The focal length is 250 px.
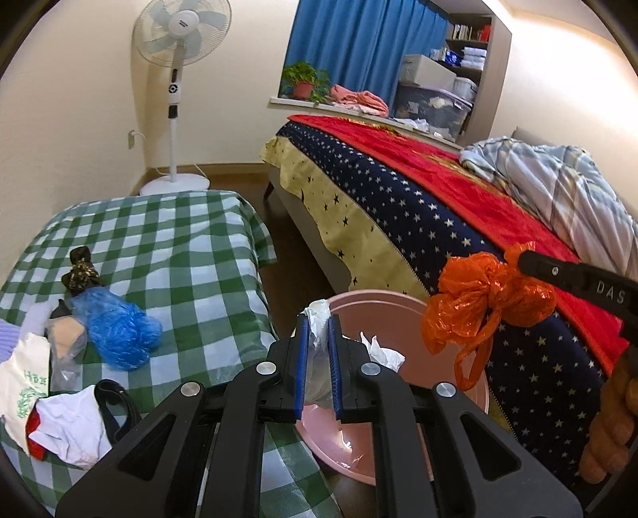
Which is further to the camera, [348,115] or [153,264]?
[348,115]

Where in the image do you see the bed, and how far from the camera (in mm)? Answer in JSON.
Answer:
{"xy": [399, 207], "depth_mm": 372}

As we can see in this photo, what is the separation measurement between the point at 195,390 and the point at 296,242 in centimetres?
95.8

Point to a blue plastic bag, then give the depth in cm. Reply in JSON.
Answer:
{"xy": [120, 331], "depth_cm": 16.8}

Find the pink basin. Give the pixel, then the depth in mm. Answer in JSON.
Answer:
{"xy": [379, 307], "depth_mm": 330}

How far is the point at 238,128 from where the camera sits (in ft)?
4.05

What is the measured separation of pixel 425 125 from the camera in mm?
1754

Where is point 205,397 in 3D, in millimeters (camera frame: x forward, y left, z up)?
(61, 35, -42)

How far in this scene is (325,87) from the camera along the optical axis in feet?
5.00

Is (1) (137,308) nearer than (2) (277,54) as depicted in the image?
Yes

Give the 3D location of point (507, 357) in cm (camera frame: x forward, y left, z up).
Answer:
(21.5, -22.6, -11.7)

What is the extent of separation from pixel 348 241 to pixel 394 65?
7.559ft

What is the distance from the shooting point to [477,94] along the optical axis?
1608 mm

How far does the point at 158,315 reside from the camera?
8.41 inches

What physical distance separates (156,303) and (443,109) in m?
2.33

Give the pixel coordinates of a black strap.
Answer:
(116,403)

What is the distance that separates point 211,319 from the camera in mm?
227

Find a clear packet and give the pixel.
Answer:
(68, 343)

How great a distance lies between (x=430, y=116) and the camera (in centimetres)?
173.3

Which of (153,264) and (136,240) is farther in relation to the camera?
(136,240)

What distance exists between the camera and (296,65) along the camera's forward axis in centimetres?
128.1

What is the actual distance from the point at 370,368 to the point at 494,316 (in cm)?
13.4

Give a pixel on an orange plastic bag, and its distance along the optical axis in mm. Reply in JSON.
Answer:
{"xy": [487, 303], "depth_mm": 153}
